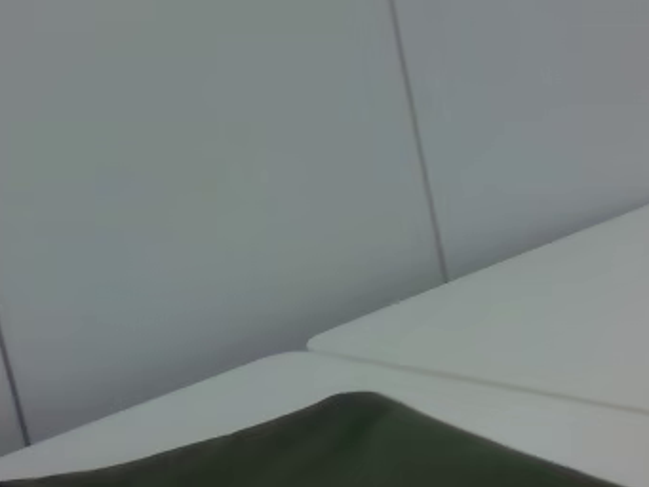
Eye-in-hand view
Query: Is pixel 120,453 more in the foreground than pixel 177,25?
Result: Yes
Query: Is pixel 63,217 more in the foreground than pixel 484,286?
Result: Yes
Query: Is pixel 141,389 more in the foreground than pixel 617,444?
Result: No
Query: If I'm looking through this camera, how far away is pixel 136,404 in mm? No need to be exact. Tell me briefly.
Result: Pixel 136,404 sits about 861 mm away.
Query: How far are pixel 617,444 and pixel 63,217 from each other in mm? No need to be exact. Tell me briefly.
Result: Around 422 mm, point to point.
